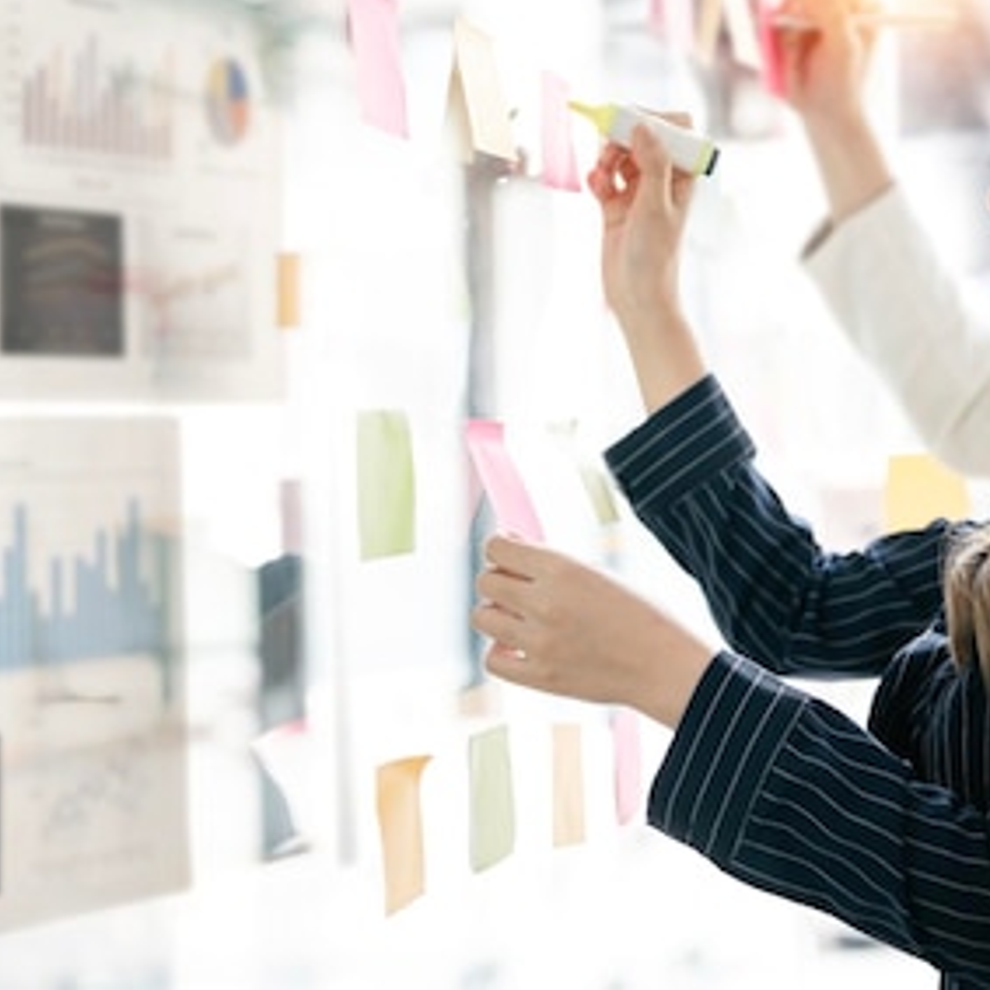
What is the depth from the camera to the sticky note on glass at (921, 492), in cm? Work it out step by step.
Opposite edges: (881, 492), (969, 492)
True size across the line of sight ≈ 6.5 cm
Size in pixels = 969 − 881 = 88 px
Focal length ≈ 2050 px
Depth = focal length × true size / size in pixels = 2050 × 6.5 / 88 = 151.4 cm
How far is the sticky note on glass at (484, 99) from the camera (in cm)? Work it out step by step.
Opposite edges: (464, 17), (493, 159)
True size across the line of sight ≈ 7.2 cm
Size in pixels = √((493 − 464)² + (159 − 17)²) = 145 px
Depth = focal length × true size / size in pixels = 2050 × 7.2 / 145 = 101.8 cm
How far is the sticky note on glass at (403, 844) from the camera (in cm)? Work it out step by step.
Opposite edges: (404, 756), (396, 913)
True size across the line of sight ≈ 7.5 cm
Size in pixels = √((404 − 396)² + (913 − 756)²) = 157 px
Depth = focal length × true size / size in pixels = 2050 × 7.5 / 157 = 97.9 cm
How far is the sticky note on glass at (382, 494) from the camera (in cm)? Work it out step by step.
Opposite edges: (383, 408), (389, 558)
True size across the line of sight ≈ 7.0 cm
Size in pixels = √((389 − 383)² + (558 − 408)²) = 150 px
Depth = focal length × true size / size in pixels = 2050 × 7.0 / 150 = 95.7 cm
